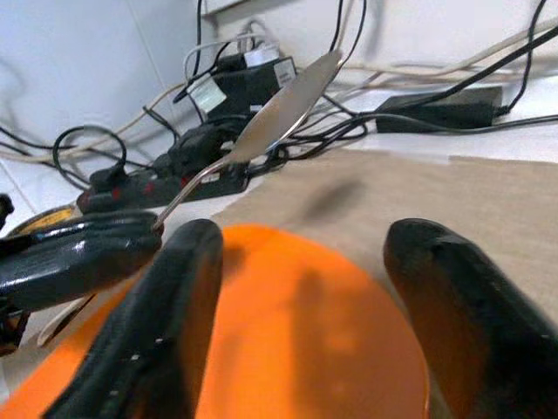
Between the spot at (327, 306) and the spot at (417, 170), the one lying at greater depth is the spot at (417, 170).
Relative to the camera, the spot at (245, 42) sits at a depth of 0.60 m.
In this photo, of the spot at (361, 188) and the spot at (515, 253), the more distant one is the spot at (361, 188).
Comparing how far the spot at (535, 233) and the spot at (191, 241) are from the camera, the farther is the spot at (535, 233).
